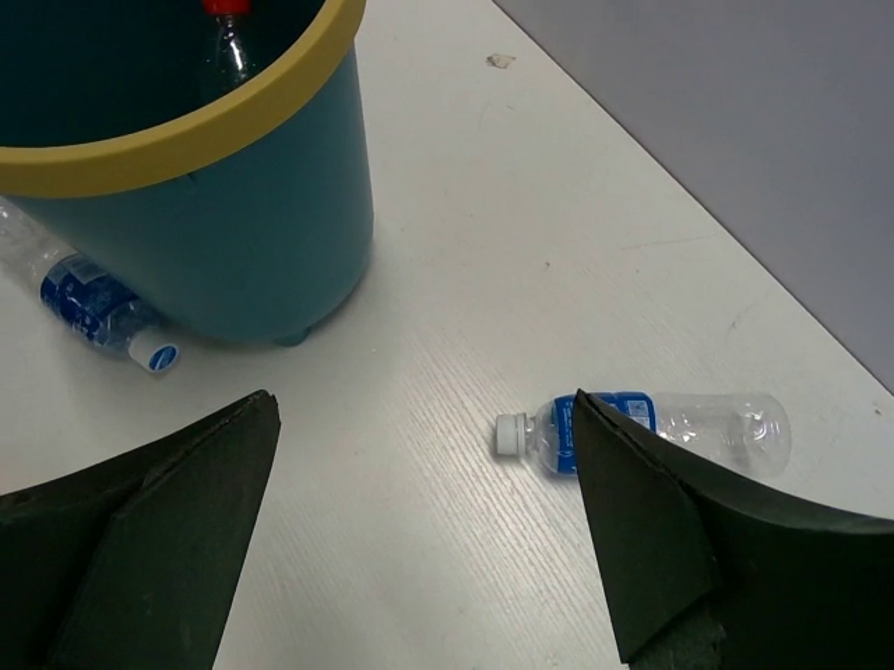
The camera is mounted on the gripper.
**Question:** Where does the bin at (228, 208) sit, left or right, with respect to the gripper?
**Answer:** left

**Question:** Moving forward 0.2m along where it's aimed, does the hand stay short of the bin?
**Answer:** No

